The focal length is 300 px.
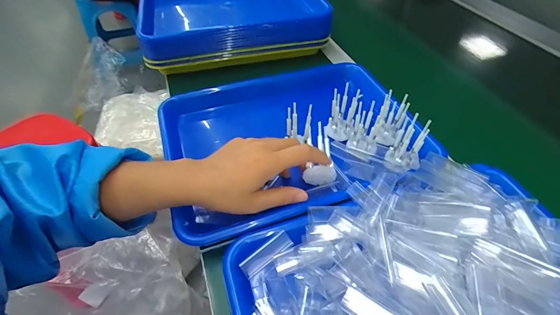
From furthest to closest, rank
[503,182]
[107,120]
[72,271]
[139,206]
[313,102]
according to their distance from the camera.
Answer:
[107,120]
[72,271]
[313,102]
[503,182]
[139,206]

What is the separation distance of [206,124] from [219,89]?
0.194ft

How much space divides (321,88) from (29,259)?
42.5 cm

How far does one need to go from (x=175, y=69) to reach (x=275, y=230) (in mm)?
332

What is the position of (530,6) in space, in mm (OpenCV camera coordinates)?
(1504, -905, 1780)

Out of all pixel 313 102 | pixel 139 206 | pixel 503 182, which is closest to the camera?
pixel 139 206

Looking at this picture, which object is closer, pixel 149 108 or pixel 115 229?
pixel 115 229

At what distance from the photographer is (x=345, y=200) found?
320 mm

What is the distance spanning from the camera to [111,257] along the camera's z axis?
716 millimetres

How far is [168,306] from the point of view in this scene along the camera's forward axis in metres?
0.748

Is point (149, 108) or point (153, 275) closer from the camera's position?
point (153, 275)

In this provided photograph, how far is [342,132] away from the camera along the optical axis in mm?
415

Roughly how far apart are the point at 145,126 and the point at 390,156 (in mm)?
945

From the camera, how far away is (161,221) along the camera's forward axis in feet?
2.715

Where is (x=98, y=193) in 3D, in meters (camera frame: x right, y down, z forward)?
(-0.161, 0.032, 0.263)

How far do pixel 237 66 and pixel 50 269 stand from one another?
395 mm

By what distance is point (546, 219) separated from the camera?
275mm

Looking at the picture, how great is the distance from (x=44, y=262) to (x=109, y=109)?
954 millimetres

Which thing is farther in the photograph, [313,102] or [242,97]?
[313,102]

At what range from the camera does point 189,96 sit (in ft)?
1.406

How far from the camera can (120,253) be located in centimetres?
72.4

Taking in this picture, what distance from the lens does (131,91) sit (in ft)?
3.932

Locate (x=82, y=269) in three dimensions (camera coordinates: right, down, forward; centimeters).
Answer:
(-44.4, 25.2, 66.7)
